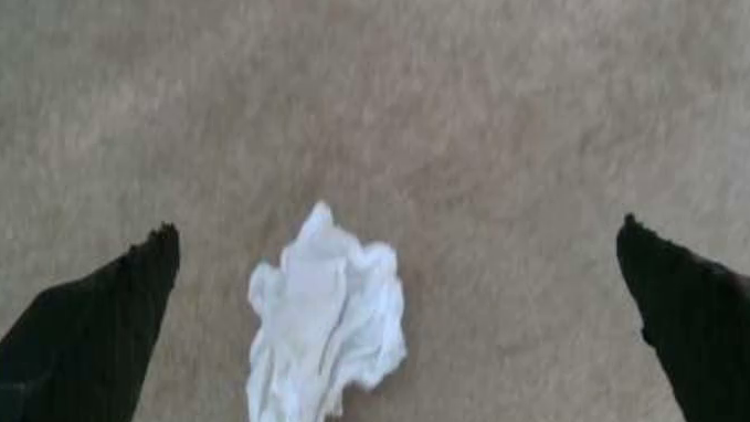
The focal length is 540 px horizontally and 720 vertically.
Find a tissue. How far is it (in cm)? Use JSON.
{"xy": [324, 341], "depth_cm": 28.7}
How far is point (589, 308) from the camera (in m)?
0.281
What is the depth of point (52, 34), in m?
0.450
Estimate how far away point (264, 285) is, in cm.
30.6
